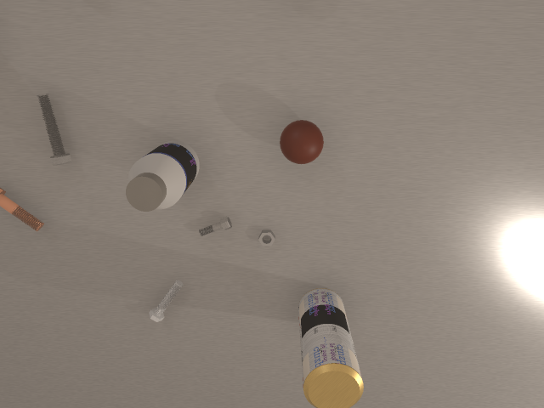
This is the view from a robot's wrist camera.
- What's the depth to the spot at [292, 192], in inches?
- Approx. 17 inches
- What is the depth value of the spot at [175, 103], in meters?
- Approx. 0.41 meters
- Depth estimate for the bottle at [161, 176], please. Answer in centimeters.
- Approx. 35 centimeters
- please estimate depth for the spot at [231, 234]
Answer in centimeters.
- Approx. 46 centimeters
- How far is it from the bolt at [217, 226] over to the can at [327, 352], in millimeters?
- Approx. 172 millimeters
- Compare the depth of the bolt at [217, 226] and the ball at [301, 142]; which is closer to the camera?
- The ball
